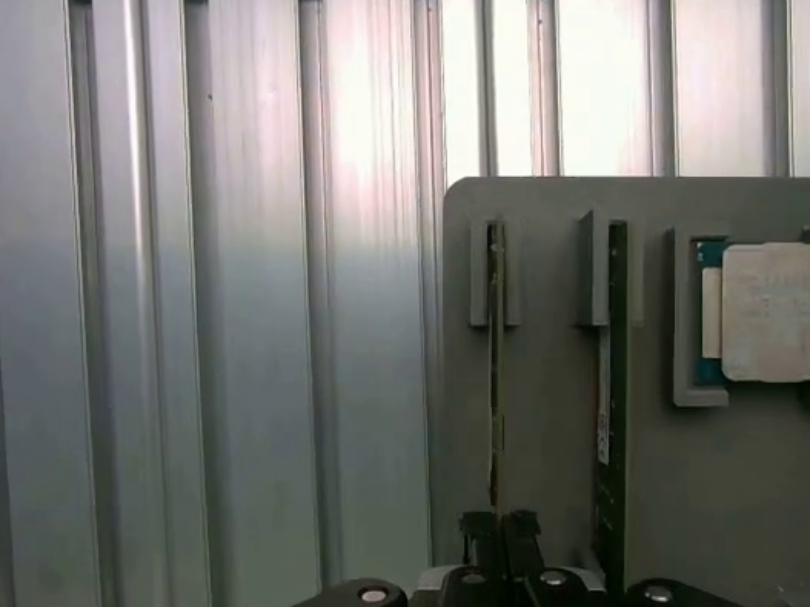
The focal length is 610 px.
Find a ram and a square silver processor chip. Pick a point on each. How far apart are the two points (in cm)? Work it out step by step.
Ram: at (497, 364), depth: about 19.4 cm
Square silver processor chip: at (786, 311), depth: about 18.6 cm
Gap across the image: about 9.1 cm
Depth gap = 19.4 - 18.6 = 0.8 cm
Distance = sqrt(gap across the image^2 + depth gap^2) = sqrt(9.1^2 + 0.8^2) = 9.1 cm
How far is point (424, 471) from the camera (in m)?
0.209
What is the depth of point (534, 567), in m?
0.116
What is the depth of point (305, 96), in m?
0.210
